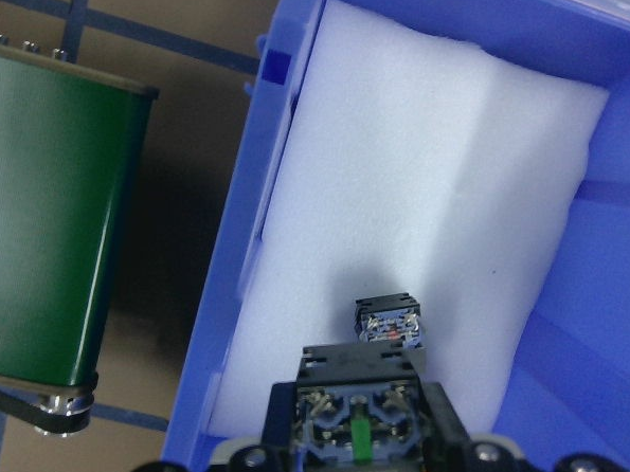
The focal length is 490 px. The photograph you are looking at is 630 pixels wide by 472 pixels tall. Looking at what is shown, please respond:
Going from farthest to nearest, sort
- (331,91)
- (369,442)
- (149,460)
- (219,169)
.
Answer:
(149,460) > (219,169) > (331,91) > (369,442)

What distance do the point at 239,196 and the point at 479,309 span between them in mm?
193

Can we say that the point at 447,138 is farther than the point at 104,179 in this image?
Yes

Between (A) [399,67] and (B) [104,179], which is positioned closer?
(B) [104,179]

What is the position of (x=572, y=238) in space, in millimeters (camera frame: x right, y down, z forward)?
(152, 2, 290)

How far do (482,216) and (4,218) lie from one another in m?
0.256

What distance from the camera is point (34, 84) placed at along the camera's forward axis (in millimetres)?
227

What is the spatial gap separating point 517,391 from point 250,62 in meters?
0.259

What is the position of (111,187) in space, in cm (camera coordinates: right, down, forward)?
(-9.8, -2.3, 23.9)

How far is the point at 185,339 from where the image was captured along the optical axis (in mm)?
324

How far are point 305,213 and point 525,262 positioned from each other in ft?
0.455

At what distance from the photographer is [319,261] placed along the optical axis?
29.4 cm

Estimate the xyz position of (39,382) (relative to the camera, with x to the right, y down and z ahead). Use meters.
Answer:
(-0.140, 0.074, 0.251)

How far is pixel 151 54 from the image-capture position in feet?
0.963

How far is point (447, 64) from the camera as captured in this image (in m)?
0.278

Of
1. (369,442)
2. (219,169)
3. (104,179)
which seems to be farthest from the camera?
(219,169)

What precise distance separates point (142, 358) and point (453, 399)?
0.203 m

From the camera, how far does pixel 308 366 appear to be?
16.0 cm

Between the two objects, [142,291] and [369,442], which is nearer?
[369,442]

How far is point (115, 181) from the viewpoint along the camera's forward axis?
23.9 cm

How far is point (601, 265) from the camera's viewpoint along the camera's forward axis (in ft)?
0.860

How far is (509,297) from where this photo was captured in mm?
304
